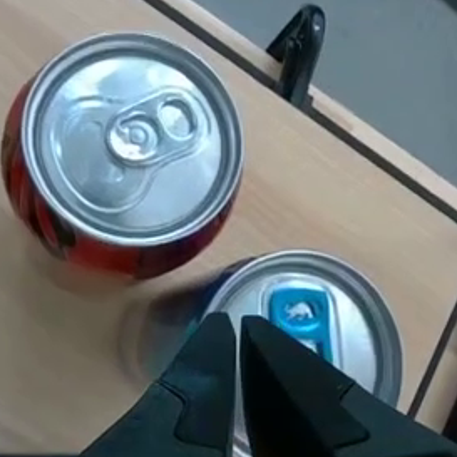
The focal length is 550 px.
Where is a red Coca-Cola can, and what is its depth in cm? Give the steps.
Location: (123, 146)
Edges: (5, 126), (240, 178)
Size in pixels = √((240 − 5)² + (178 − 126)²) = 241 px
True size ≈ 5.9 cm
Distance = focal length × true size ÷ size in pixels = 550 × 5.9 ÷ 241 = 13.5 cm
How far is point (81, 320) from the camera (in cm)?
24.3
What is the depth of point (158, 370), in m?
0.249
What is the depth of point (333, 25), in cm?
131.1
